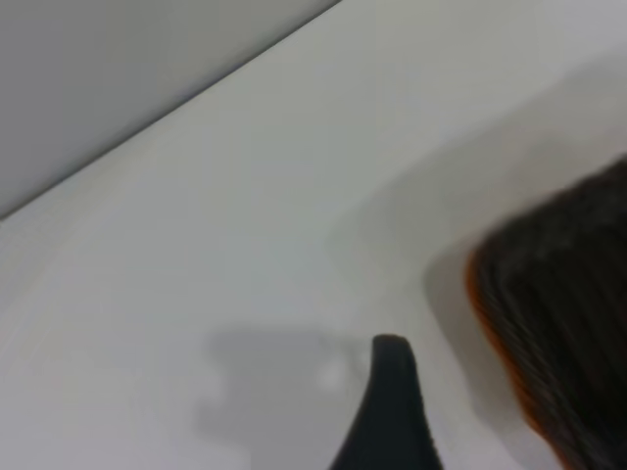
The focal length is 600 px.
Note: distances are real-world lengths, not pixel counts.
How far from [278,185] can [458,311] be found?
0.195 metres

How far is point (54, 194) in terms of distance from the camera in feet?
1.791

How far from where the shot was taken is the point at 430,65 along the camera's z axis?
56.6 centimetres

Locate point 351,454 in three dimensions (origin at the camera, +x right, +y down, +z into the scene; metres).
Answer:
(0.004, 0.030, 0.085)

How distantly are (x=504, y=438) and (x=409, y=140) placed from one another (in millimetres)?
271

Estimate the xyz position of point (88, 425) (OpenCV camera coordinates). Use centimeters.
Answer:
(-19.3, 15.3, 50.4)

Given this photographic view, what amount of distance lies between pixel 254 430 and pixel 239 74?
1.057ft

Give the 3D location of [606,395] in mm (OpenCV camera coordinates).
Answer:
(207, 111, 439)

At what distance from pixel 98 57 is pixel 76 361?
0.825 ft

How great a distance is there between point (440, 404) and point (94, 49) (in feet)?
1.288

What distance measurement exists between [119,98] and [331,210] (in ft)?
0.675

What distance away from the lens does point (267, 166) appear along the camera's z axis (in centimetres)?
54.8

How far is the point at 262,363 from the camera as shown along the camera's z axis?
514mm

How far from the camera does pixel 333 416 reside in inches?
19.94

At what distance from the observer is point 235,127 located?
0.556m

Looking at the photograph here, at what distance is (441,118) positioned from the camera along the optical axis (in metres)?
0.556

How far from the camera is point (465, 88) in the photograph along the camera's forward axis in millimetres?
561

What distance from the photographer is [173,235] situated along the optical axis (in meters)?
0.536
